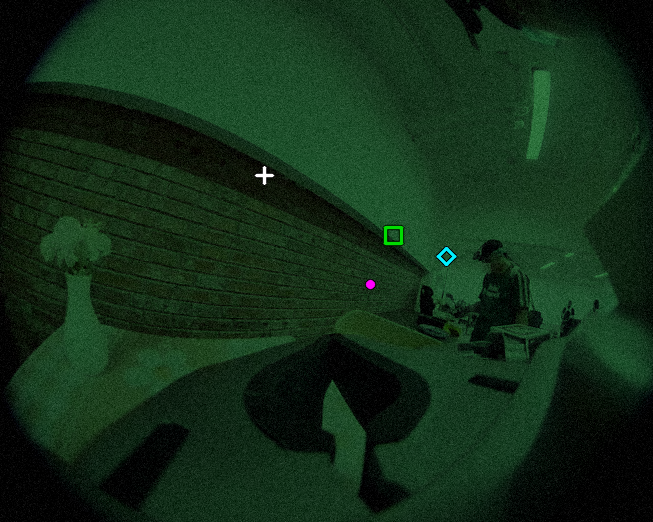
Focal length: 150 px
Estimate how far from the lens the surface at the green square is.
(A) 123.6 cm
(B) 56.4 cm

A

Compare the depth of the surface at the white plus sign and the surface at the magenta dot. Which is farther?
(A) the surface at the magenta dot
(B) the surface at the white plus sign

A

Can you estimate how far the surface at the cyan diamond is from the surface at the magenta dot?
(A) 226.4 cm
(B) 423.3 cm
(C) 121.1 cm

A

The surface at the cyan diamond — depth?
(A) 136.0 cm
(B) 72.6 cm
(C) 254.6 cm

C

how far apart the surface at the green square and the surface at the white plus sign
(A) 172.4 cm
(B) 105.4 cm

B

